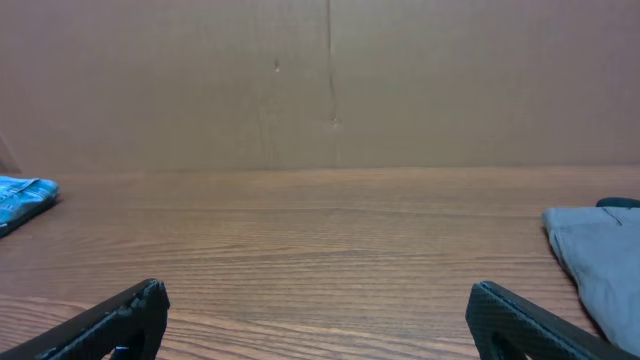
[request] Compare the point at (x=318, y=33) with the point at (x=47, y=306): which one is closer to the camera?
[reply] the point at (x=47, y=306)
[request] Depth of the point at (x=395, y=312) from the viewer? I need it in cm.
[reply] 32 centimetres
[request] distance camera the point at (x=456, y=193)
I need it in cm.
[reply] 51 centimetres
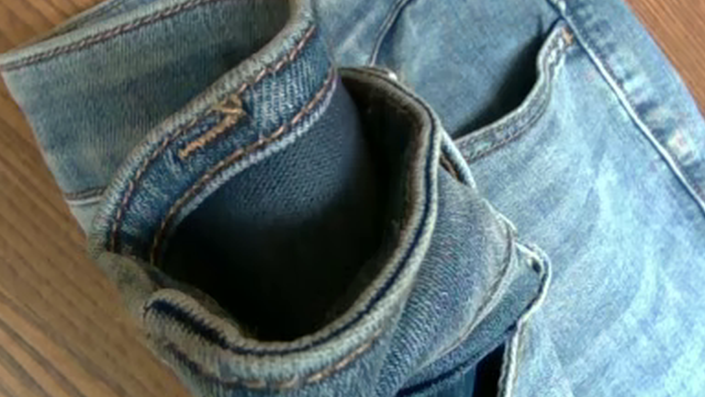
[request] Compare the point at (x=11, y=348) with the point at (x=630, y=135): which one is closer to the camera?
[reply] the point at (x=11, y=348)
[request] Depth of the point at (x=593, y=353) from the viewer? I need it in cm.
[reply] 26 centimetres
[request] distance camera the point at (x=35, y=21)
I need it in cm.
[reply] 18 centimetres
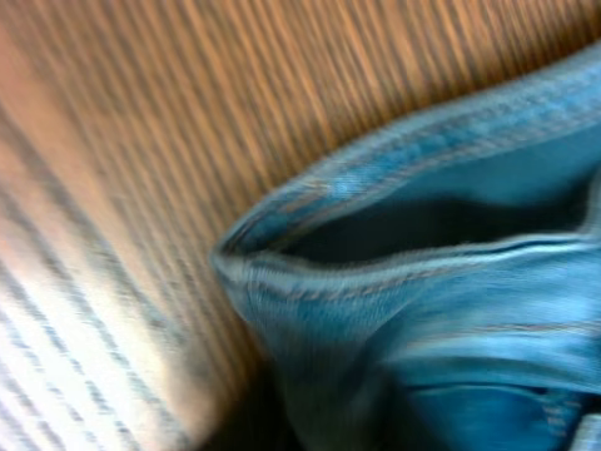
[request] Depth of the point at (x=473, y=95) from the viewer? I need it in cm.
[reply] 9 centimetres
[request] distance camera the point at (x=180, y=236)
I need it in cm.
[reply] 9 centimetres
